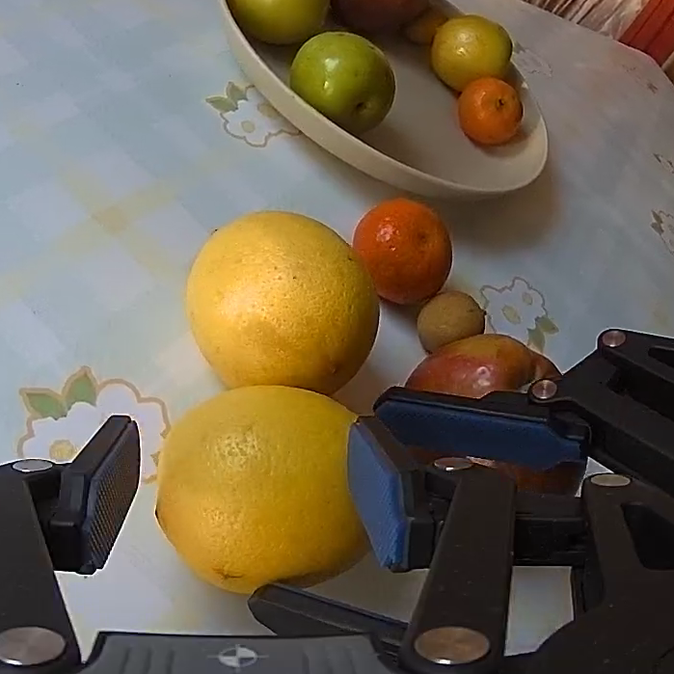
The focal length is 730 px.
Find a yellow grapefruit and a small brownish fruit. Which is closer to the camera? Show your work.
Yellow grapefruit: pixel (281, 301), depth ≈ 19.5 cm
Small brownish fruit: pixel (449, 318), depth ≈ 25.9 cm
Comparison: 19.5 < 25.9
Closer: yellow grapefruit
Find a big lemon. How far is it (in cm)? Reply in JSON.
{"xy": [255, 489], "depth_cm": 15.9}
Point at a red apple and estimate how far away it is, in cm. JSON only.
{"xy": [476, 368], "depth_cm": 21.0}
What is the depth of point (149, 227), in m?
0.256
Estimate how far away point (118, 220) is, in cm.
25.3
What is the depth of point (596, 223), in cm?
39.0
